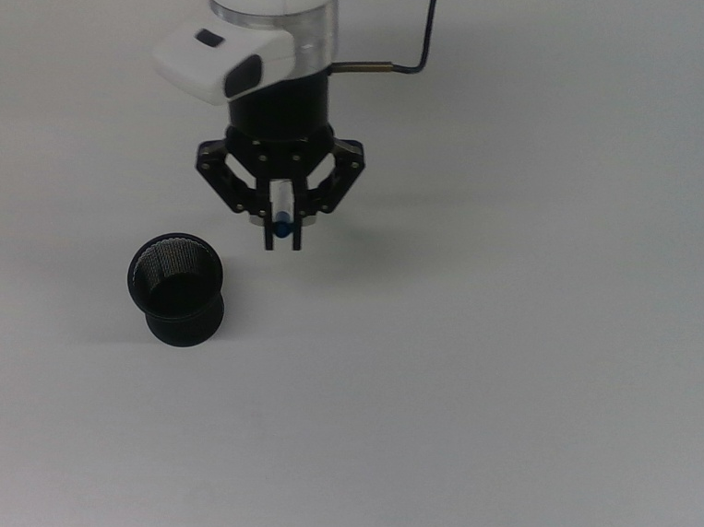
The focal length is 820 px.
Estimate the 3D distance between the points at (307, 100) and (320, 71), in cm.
2.4
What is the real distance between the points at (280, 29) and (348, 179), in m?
0.155
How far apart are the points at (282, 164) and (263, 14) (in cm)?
14.3
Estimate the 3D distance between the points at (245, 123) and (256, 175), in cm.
5.7
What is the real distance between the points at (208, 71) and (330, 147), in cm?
14.3
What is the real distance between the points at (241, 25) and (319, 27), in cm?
5.1
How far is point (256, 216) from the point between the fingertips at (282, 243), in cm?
4.7
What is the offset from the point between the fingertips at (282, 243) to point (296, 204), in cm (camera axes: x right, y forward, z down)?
1.2, -4.3, -3.2
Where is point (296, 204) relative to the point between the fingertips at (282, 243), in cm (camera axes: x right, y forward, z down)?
1.2, -4.3, -3.3
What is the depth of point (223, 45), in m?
0.520
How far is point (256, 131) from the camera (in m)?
0.586
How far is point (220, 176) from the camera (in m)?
0.639
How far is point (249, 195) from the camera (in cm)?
66.4
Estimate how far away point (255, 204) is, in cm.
65.6
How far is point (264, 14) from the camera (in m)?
0.518
